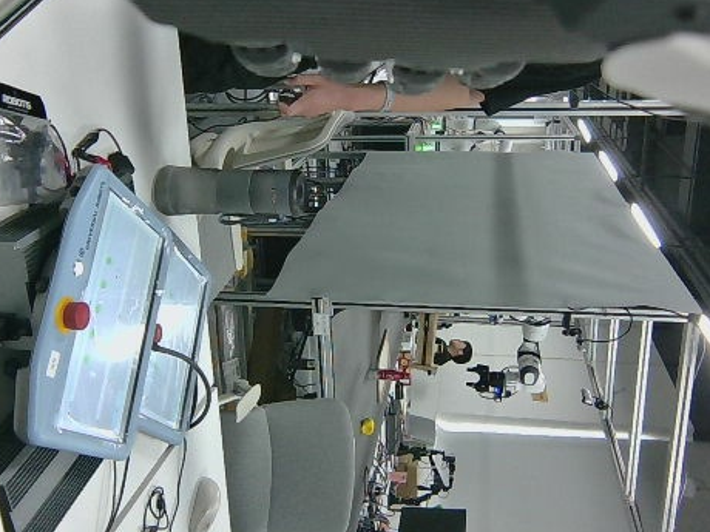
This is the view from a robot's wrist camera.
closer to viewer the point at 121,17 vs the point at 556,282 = the point at 121,17
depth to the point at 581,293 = 86.8 in
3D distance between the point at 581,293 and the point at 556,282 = 3.6 in
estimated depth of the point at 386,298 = 83.2 in
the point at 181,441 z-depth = 42.5 in
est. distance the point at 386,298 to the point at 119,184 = 53.0 in
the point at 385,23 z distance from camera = 3.6 in
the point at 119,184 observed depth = 32.8 in
